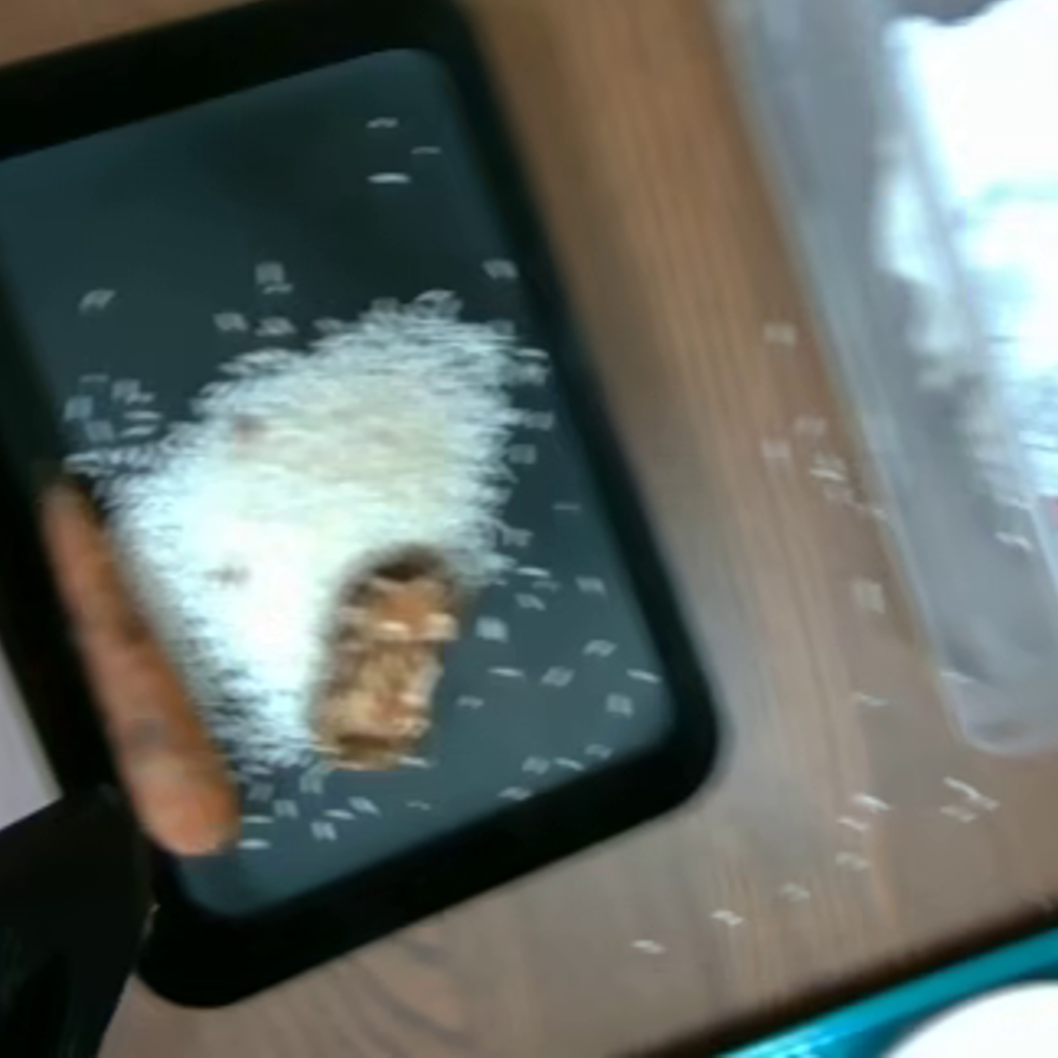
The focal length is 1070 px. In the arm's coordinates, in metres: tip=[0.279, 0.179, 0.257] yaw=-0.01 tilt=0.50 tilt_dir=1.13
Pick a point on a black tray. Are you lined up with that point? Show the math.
Black tray: pixel (142, 164)
Going straight down, the gripper lands at: (474, 566)
Gap right in the image ≈ -0.105 m
Gap up in the image ≈ 0.126 m
Image right, in the arm's axes = (cos(yaw), sin(yaw)) = (cos(-0.01), sin(-0.01)) = (1.000, -0.010)
Image up, in the arm's axes = (-sin(yaw), cos(yaw)) = (0.010, 1.000)
Move = gap right · image right + gap up · image up = -0.105 · (1.000, -0.010) + 0.126 · (0.010, 1.000) = (-0.104, 0.127) m
Goal = tip + move = (0.279, 0.179) + (-0.104, 0.127) = (0.175, 0.306) m
Length of the move = √((-0.104)² + 0.127²) = 0.164 m
Lined up (within 0.02 m)? 0.164 ≥ 0.02, so no
